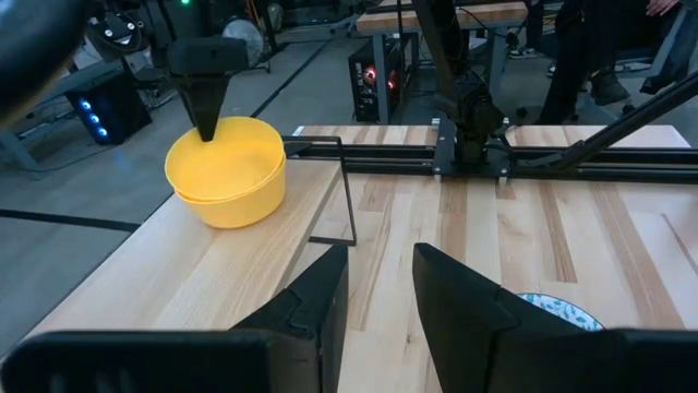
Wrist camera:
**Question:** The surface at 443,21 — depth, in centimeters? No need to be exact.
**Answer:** Estimated at 45 centimeters.

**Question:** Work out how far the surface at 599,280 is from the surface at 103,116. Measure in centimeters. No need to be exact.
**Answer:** About 350 centimeters, straight-line.

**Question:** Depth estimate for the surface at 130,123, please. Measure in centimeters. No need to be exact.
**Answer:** Around 311 centimeters.

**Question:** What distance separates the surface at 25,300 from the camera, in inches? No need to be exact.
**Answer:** It's 67 inches away.

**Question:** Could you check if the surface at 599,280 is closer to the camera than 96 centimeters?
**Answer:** yep

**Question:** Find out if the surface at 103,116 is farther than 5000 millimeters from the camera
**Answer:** nope

